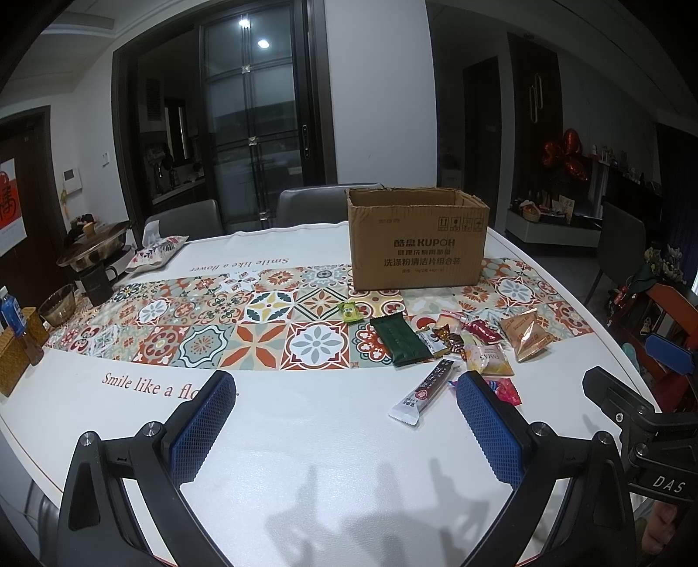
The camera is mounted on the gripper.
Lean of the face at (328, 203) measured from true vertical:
30°
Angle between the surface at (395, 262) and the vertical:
2°
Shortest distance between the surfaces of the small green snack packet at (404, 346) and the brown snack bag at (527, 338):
0.12 metres
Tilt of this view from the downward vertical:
59°
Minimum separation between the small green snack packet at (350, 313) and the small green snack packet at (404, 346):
0.02 metres
